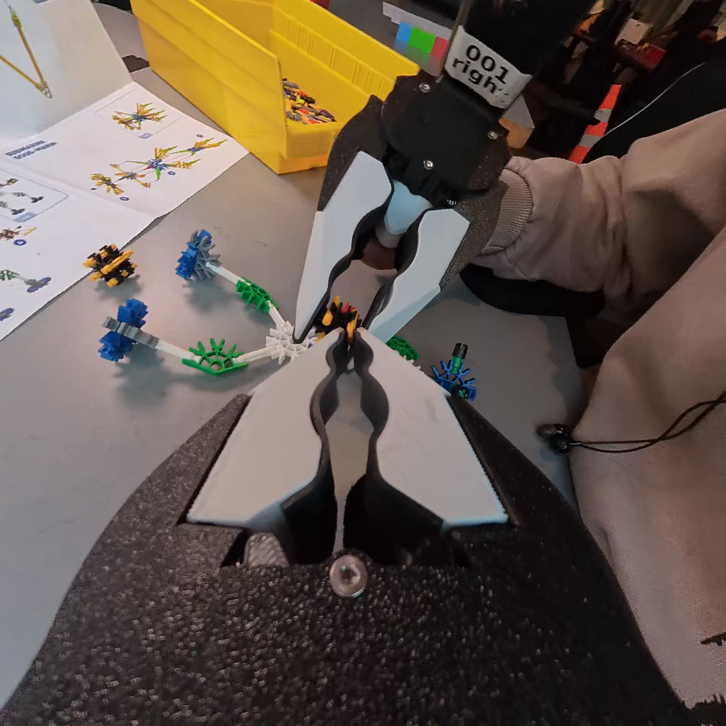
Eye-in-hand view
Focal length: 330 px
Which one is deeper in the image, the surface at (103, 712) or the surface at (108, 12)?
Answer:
the surface at (108, 12)
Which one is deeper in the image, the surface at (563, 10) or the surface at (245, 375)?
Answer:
the surface at (245, 375)
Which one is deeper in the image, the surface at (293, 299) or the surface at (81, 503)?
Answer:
the surface at (293, 299)
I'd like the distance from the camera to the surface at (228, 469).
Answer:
2.9 in
